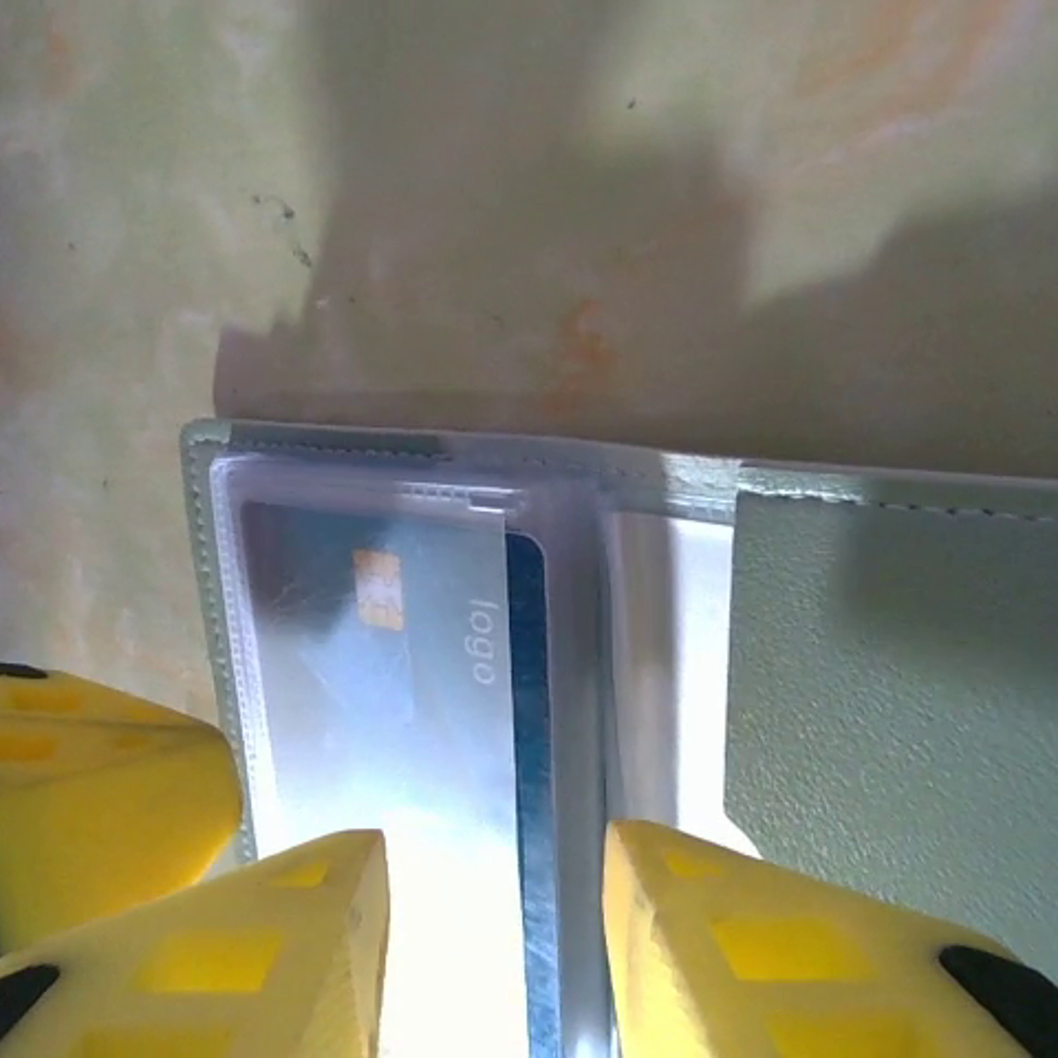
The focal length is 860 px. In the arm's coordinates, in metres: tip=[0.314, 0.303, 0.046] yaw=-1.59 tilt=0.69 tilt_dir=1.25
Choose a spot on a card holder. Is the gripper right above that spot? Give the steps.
Card holder: at (893, 684)
Where the gripper would land: (591, 788)
Offset right in the picture ≈ 0.033 m
Offset up in the picture ≈ 0.022 m
Picture right, in the arm's axes = (cos(yaw), sin(yaw)) = (cos(-1.59), sin(-1.59)) = (-0.019, -1.000)
Picture up, in the arm's axes = (-sin(yaw), cos(yaw)) = (1.000, -0.019)
Move = offset right × picture right + offset up × picture up = 0.033 × (-0.019, -1.000) + 0.022 × (1.000, -0.019) = (0.021, -0.033) m
New position = tip + move = (0.314, 0.303) + (0.021, -0.033) = (0.335, 0.270) m
Distance to move = √(0.021² + (-0.033)²) = 0.039 m
Lined up (within 0.02 m)? 0.039 ≥ 0.02, so no
